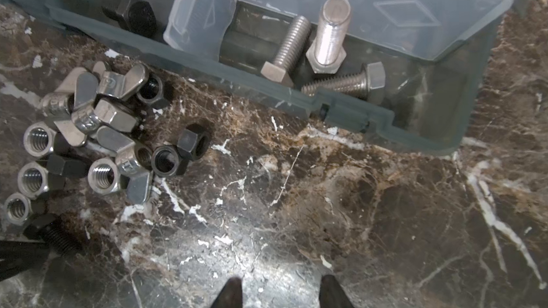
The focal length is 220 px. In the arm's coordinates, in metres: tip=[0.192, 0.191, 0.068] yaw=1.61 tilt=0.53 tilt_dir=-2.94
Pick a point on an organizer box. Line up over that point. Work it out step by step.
Organizer box: at (341, 113)
Going straight down, the gripper lands at: (287, 245)
Offset right in the picture ≈ 0.030 m
Offset up in the picture ≈ 0.075 m
Picture right, in the arm's axes = (cos(yaw), sin(yaw)) = (cos(1.61), sin(1.61)) = (-0.039, 0.999)
Picture up, in the arm's axes = (-sin(yaw), cos(yaw)) = (-0.999, -0.039)
Move = offset right × picture right + offset up × picture up = 0.030 × (-0.039, 0.999) + 0.075 × (-0.999, -0.039) = (-0.076, 0.027) m
Target = tip + move = (0.192, 0.191) + (-0.076, 0.027) = (0.116, 0.218) m
Length of the move = √((-0.076)² + 0.027²) = 0.081 m
Lined up to begin with (within 0.02 m)? 0.081 ≥ 0.02, so no
